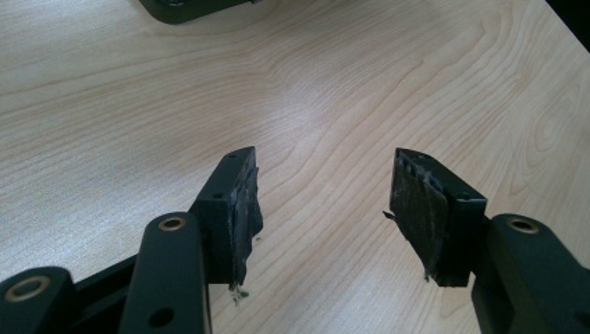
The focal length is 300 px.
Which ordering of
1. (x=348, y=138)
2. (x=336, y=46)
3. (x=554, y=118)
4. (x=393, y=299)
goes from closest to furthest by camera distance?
(x=393, y=299)
(x=348, y=138)
(x=336, y=46)
(x=554, y=118)

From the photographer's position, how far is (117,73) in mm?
148

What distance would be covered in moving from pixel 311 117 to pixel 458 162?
124mm

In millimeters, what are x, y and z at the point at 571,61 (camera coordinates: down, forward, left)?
(-135, 386, -355)

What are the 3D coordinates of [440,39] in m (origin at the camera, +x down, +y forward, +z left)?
(-0.118, 0.278, -0.135)

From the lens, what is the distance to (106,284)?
6.5cm

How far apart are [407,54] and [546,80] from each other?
0.212 meters

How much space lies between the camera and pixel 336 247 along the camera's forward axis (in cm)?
16.2

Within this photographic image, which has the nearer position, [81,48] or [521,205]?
[81,48]

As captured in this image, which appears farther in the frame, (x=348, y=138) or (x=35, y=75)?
(x=348, y=138)

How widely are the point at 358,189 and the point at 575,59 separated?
423mm

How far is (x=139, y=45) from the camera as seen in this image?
0.158m

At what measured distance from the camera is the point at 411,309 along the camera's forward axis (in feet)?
0.547

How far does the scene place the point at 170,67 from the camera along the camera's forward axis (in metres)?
0.160

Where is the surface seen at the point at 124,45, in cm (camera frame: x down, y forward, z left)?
(-6.3, 15.5, 8.8)

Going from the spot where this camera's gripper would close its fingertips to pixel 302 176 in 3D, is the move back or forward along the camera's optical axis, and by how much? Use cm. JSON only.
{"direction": "forward", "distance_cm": 5.7}

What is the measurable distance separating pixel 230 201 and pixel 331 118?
0.131m

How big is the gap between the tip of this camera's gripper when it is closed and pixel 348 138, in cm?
8.7

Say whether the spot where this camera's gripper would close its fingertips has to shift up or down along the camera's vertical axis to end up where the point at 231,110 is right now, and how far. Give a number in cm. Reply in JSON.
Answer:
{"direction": "up", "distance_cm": 3.3}

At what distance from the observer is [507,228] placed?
0.215 ft

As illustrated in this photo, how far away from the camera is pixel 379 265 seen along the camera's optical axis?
0.169 meters

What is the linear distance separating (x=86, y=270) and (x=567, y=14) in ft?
2.156

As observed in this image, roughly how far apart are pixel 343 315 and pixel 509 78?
299 millimetres

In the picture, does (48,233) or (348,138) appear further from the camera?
(348,138)

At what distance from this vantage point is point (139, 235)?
127mm

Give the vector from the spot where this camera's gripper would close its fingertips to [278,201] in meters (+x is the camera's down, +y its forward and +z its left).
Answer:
(0.016, 0.047, 0.018)

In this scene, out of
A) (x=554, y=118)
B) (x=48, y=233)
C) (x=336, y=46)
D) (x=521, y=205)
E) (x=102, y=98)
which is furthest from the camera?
(x=554, y=118)
